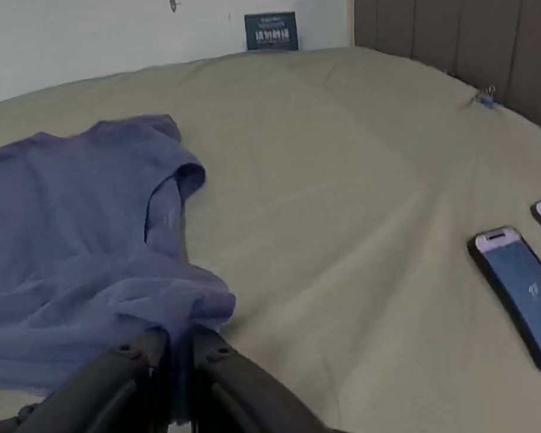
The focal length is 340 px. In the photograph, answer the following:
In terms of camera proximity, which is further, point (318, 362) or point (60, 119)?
point (60, 119)

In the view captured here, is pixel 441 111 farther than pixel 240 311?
Yes

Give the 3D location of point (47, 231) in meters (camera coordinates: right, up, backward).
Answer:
(-0.214, -0.019, -0.275)

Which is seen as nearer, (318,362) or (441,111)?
(318,362)

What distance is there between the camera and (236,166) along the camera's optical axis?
0.41 meters

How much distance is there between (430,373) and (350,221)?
0.533 ft

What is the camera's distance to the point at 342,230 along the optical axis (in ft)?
1.04

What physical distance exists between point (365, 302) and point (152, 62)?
980mm

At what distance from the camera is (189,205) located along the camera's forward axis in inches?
13.59

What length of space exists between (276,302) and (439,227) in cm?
18.5

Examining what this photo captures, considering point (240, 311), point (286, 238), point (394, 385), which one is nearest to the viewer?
point (394, 385)

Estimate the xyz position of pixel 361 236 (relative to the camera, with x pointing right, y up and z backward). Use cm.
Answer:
(8.6, -1.9, -31.2)

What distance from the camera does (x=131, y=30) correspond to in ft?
2.80

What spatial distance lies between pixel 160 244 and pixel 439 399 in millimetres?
251

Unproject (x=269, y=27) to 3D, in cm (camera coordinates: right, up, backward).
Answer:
(2.2, 60.7, -98.4)

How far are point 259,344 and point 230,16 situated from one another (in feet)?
3.31

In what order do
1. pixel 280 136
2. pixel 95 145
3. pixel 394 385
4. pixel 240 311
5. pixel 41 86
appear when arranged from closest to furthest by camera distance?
pixel 394 385, pixel 240 311, pixel 95 145, pixel 280 136, pixel 41 86

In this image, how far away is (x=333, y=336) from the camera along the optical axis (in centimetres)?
23.4

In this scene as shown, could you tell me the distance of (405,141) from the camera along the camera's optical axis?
44.6 centimetres

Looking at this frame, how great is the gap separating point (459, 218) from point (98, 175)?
401mm

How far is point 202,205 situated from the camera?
0.34 m

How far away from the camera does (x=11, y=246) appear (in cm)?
25.4

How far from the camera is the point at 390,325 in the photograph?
0.24m
